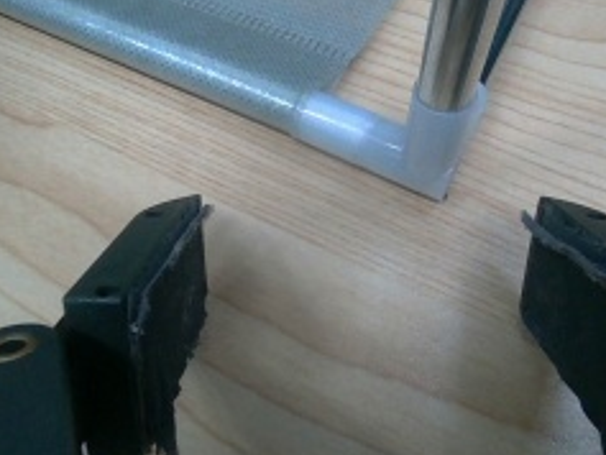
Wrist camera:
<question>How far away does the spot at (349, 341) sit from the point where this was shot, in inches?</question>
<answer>It's 4.2 in away.</answer>
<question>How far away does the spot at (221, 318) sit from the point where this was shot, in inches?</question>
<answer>It's 4.3 in away.</answer>
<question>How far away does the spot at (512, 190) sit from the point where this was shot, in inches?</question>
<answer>It's 4.7 in away.</answer>
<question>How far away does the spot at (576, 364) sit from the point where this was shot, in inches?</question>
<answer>It's 3.0 in away.</answer>
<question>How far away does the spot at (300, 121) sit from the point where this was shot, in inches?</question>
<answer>It's 4.7 in away.</answer>
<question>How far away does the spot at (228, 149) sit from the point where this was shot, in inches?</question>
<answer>It's 5.0 in away.</answer>
